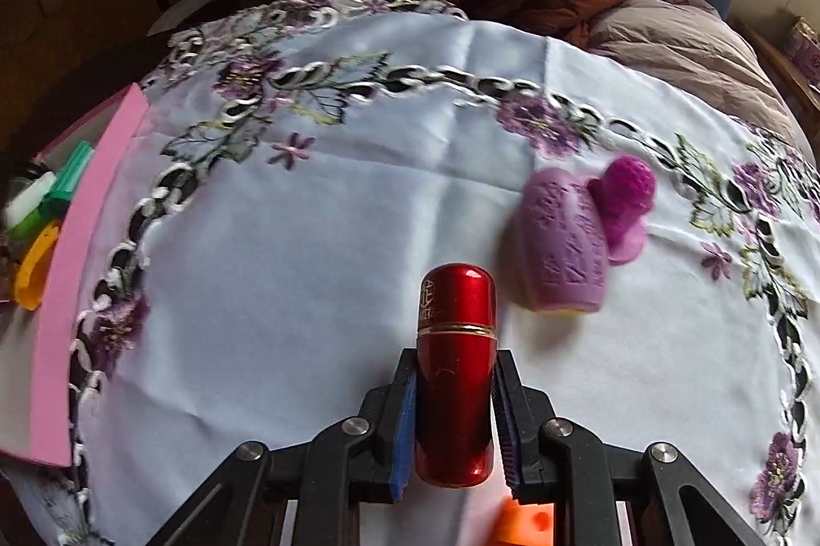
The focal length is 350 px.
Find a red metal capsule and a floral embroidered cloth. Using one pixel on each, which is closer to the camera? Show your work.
Red metal capsule: at (455, 343), depth ≈ 10.4 cm
Floral embroidered cloth: at (319, 152), depth ≈ 17.9 cm
Comparison: 10.4 < 17.9
Closer to the camera: red metal capsule
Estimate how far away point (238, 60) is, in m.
0.22
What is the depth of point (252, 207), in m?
0.16
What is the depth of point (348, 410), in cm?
12.5
